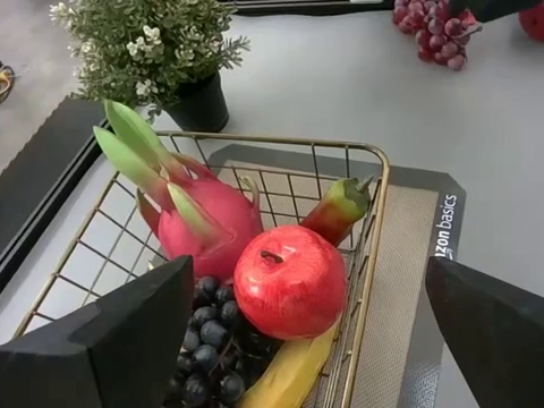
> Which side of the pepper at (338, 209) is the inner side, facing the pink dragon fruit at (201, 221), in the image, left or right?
left
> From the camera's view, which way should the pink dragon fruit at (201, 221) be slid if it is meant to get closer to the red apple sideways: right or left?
right
